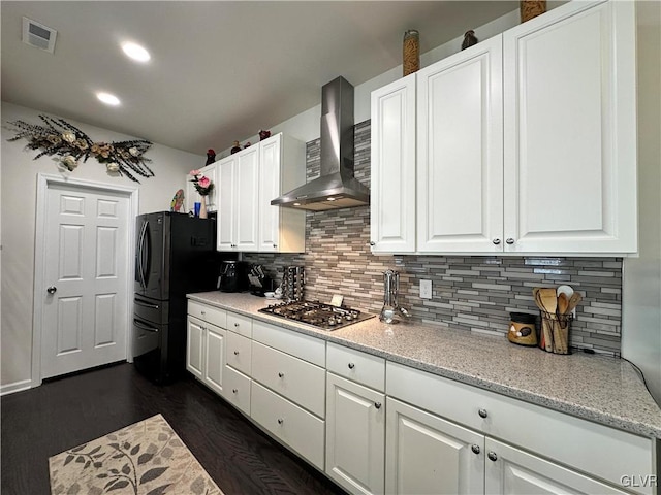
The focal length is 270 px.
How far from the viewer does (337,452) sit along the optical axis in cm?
148

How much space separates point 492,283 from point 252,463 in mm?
1853

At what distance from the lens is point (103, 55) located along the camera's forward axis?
1855 millimetres

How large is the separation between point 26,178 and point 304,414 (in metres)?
3.34

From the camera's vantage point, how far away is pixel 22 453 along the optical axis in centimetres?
182

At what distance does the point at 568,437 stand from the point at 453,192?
1.02 metres

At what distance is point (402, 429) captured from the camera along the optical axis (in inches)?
48.8

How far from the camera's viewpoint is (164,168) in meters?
3.50

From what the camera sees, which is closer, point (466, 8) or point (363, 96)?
point (466, 8)

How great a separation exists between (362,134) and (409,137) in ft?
2.35

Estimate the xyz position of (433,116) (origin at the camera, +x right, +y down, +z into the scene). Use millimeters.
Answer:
(542, -694, 1448)

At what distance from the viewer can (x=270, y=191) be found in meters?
2.48

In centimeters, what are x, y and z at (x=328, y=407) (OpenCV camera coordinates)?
(-1, 89, 152)

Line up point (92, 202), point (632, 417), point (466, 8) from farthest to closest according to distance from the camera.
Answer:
point (92, 202) > point (466, 8) > point (632, 417)

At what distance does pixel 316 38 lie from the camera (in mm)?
1720

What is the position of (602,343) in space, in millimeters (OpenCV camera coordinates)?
(1229, 436, 1241)

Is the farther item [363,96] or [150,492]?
[363,96]

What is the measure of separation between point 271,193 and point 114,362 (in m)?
2.80

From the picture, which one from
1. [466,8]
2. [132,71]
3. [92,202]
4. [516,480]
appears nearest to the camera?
[516,480]

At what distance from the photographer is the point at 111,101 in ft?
8.05

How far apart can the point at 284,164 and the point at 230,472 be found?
2.26 metres

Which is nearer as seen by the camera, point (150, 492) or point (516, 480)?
point (516, 480)

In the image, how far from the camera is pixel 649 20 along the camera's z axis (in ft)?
3.87
